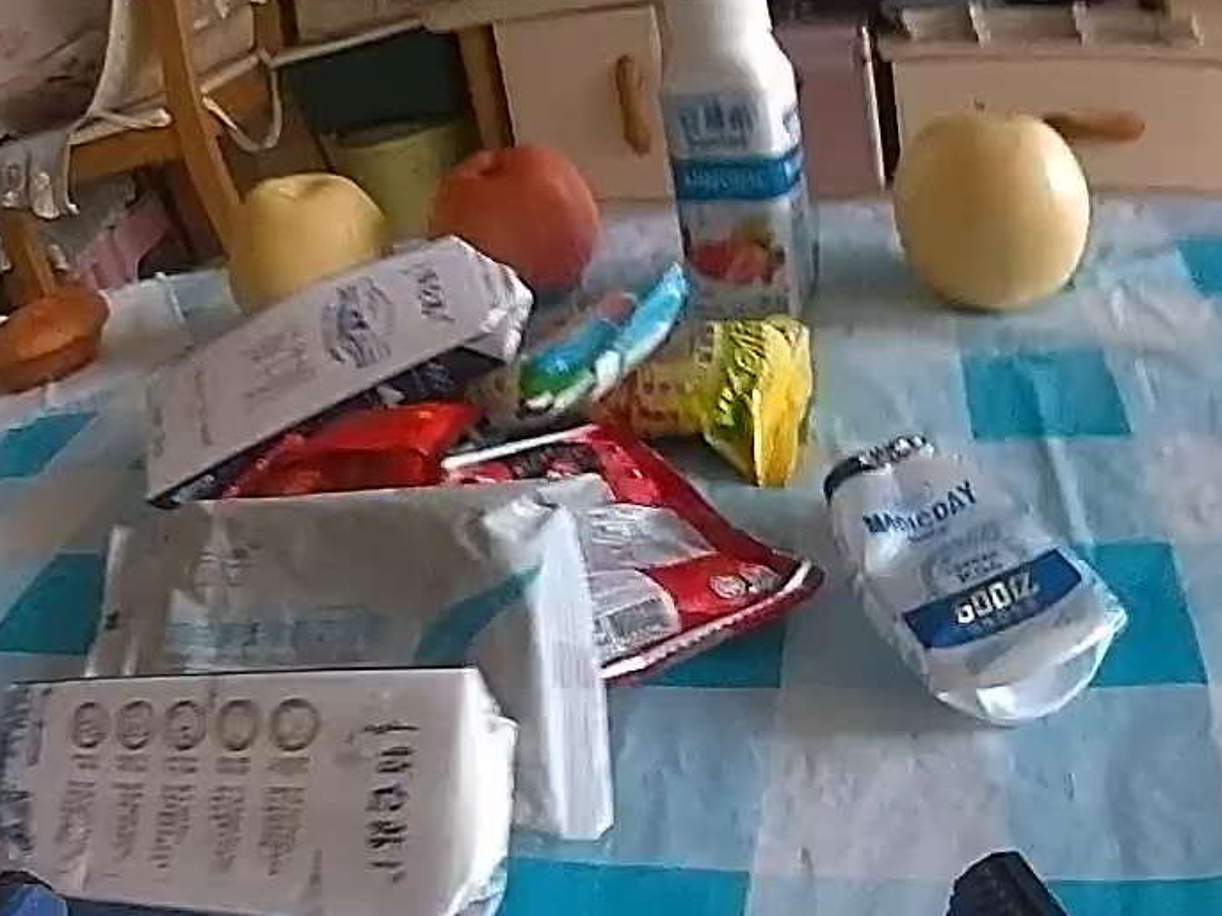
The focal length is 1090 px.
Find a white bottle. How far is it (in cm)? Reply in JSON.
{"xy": [737, 148], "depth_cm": 38.2}
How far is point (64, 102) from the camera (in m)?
1.449
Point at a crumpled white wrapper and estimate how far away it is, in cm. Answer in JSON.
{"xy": [345, 602], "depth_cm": 27.4}
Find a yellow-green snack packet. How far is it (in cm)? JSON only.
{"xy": [728, 388], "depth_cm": 33.5}
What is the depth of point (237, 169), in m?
1.677
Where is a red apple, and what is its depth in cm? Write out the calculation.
Location: (518, 210)
Edges: (456, 166), (595, 258)
Apparent size = √((595 - 456)² + (258 - 166)²) = 167 px
Physical size ≈ 7.5 cm
Depth = focal length · physical size / apparent size = 1090 · 7.5 / 167 = 49.0 cm
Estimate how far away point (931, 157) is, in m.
0.373
